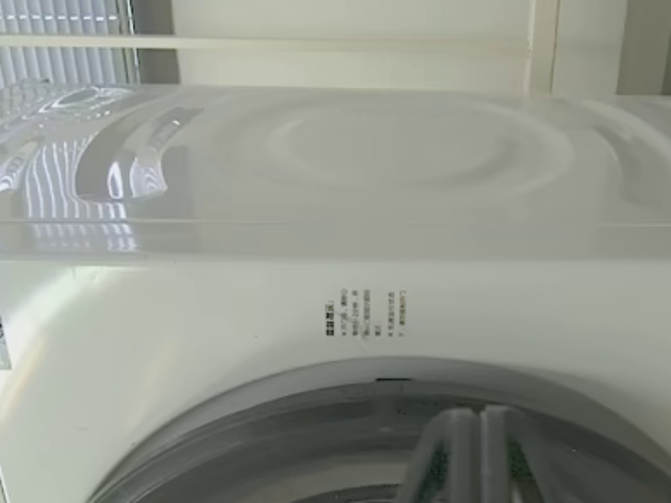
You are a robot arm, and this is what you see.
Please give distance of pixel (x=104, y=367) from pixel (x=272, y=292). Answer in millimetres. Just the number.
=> 95
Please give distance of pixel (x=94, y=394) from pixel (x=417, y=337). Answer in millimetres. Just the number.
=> 169
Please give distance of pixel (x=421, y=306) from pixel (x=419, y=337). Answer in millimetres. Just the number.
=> 17
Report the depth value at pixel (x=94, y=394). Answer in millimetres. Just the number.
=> 457
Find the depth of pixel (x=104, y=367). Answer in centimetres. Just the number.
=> 45.2
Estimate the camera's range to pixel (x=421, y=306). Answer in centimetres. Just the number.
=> 43.3
